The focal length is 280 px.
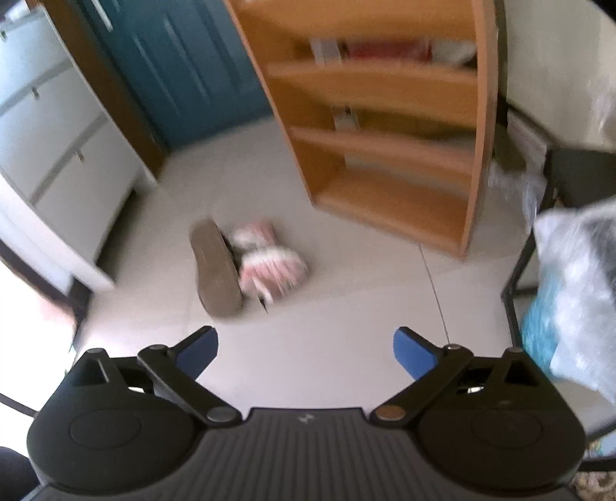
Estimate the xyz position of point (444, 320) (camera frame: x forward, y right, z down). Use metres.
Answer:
(0.496, 0.270, 0.113)

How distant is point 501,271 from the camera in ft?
1.665

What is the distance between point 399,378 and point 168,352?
1.539 feet

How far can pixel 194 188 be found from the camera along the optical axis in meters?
1.042

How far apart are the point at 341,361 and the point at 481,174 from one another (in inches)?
16.31

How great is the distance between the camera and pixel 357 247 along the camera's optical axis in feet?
2.157

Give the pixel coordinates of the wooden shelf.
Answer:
[389,131]

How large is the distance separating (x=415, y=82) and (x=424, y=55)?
270mm

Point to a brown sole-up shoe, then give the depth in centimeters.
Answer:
(216,270), 64.7 centimeters

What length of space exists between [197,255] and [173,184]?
0.644 meters

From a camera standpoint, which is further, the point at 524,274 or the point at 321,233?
the point at 321,233

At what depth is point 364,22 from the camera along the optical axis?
0.326 meters

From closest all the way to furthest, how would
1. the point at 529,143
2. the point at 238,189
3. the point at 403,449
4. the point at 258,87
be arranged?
the point at 403,449 → the point at 529,143 → the point at 238,189 → the point at 258,87

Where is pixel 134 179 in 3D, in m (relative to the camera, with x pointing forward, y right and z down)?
(1.042, -0.751, -0.364)

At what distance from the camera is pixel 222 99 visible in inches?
45.38

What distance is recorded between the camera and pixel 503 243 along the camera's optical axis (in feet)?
1.775

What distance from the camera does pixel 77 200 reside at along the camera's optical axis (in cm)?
71.8

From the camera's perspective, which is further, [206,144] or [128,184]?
[206,144]

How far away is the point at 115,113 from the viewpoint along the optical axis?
36.20 inches
